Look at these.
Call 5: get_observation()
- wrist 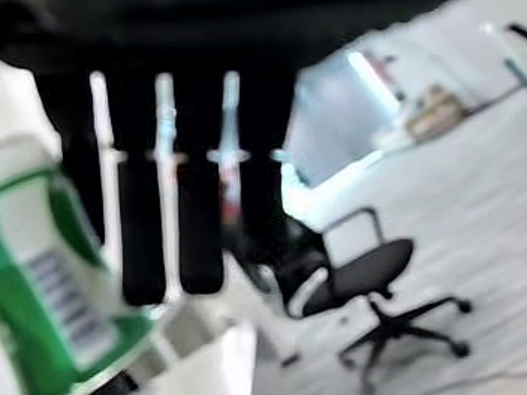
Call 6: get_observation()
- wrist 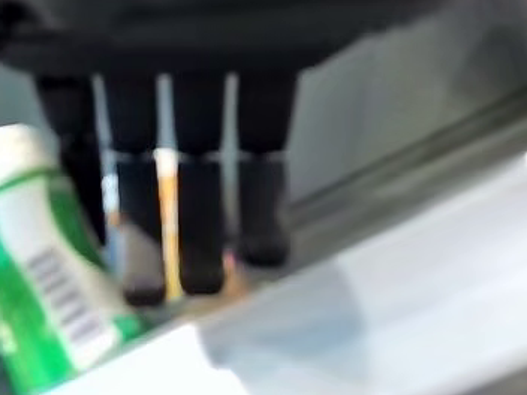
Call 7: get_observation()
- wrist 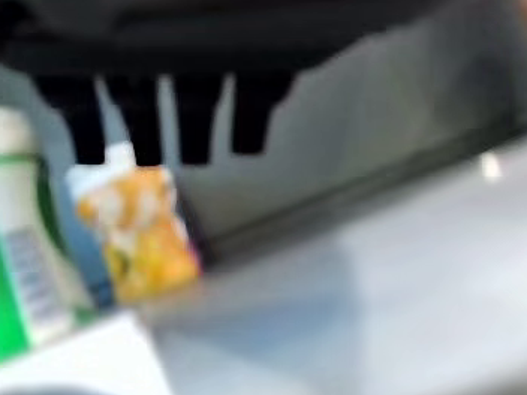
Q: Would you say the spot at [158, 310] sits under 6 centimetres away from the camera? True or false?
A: false
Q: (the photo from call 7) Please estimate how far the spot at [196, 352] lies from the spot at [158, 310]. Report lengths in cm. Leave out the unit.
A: 1.2
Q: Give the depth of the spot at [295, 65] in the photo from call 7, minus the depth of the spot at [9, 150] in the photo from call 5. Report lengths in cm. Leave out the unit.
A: -3.4
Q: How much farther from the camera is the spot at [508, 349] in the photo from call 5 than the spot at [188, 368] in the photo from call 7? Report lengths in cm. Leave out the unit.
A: 159.6
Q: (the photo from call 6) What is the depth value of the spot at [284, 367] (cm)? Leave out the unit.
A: 9.6
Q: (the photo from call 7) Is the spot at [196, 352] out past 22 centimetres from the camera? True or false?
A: false
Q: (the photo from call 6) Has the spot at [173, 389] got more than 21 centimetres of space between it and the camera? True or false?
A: false
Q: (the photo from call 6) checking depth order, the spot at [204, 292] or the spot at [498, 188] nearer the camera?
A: spot at [498, 188]
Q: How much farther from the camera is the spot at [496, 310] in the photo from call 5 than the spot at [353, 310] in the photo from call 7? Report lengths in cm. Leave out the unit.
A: 176.5
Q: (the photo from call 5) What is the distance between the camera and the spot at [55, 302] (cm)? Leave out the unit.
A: 11.0
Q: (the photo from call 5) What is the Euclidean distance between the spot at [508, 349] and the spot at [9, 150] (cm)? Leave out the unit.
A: 186.7
